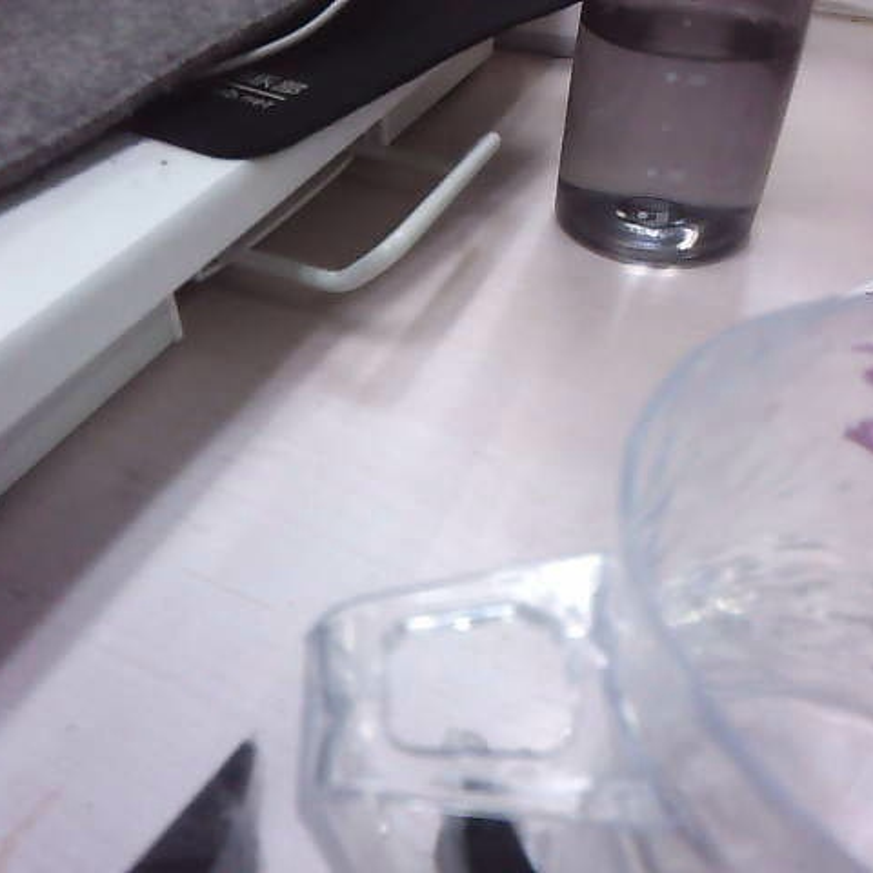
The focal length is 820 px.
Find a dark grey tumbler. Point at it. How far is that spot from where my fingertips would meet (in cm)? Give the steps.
Where the fingertips would meet: pixel (349, 769), depth ≈ 9.5 cm
Dark grey tumbler: pixel (679, 91), depth ≈ 25.2 cm
Forward = object depth − fingertip depth = 25.2 − 9.5 = 15.7 cm
Right of the fingertips ≈ 8.5 cm
Down from the fingertips ≈ -14.3 cm
Straight-line distance = √(forward² + right² + down²) = √(15.7² + 8.5² + (-14.3)²) = 22.9 cm
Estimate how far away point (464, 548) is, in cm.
19.4
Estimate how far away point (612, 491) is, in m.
0.21
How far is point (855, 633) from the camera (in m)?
0.17
